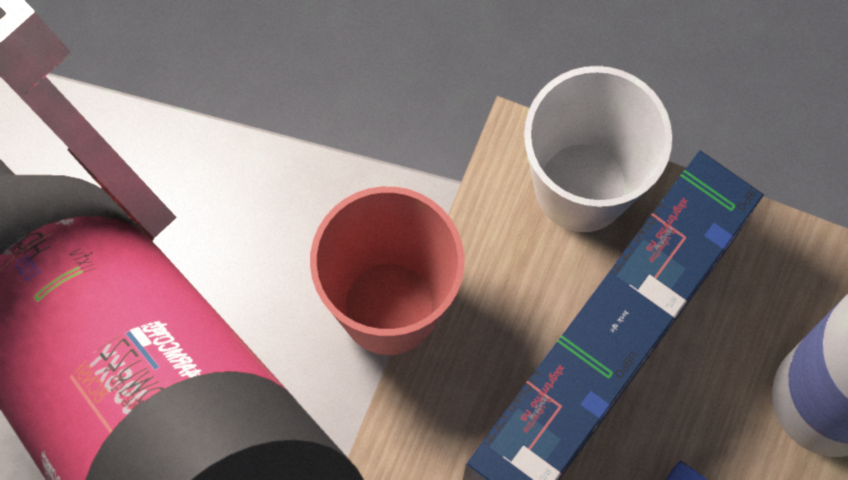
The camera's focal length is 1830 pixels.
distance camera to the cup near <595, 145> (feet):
3.1
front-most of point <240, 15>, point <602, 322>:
point <602, 322>
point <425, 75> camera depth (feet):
5.4
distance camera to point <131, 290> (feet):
1.9
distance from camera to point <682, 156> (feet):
5.4
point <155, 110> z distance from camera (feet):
3.1
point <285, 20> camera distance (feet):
5.5
